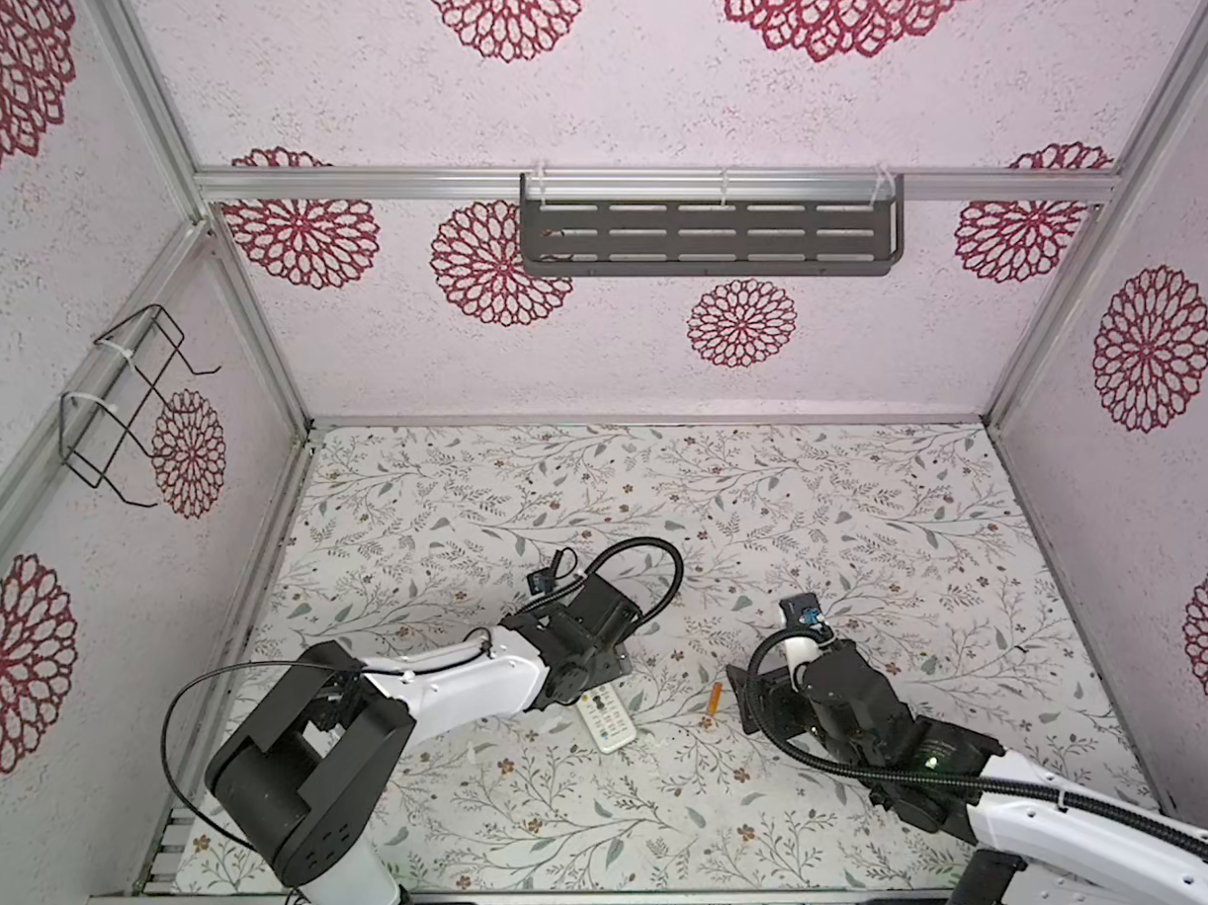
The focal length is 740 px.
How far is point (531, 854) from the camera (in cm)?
81.2
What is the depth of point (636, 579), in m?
1.043
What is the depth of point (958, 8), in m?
0.809
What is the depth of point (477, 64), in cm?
85.0
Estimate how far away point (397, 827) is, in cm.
82.9
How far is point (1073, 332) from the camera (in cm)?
109.3
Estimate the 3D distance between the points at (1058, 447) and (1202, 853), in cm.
81.0
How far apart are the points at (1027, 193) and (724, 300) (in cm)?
41.9
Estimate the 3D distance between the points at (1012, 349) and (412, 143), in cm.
95.0
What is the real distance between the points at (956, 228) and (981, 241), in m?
0.050
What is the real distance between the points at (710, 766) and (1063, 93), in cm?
91.0
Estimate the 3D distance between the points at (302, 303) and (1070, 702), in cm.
118.8
